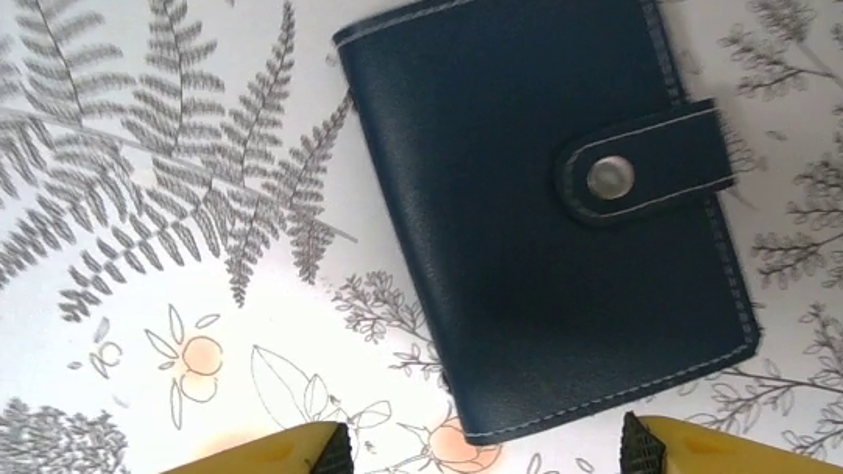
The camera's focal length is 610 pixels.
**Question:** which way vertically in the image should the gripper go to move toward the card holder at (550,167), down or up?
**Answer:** up

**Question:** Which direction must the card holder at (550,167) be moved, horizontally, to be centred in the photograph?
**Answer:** left

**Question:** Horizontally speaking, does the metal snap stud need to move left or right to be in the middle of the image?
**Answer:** left

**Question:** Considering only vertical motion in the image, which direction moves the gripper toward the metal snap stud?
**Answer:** up

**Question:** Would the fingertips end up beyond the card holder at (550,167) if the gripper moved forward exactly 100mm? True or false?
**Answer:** true

